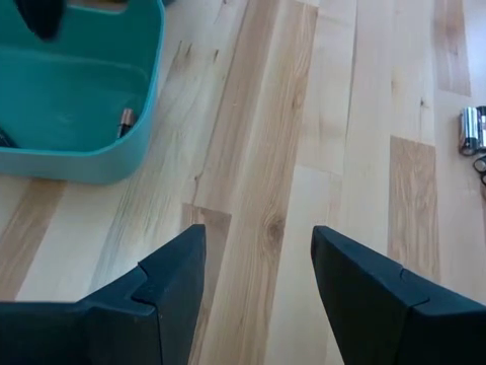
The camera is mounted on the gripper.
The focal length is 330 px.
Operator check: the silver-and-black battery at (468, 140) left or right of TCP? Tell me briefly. Right.
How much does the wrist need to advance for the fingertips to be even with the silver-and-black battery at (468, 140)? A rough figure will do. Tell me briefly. 21 centimetres ahead.
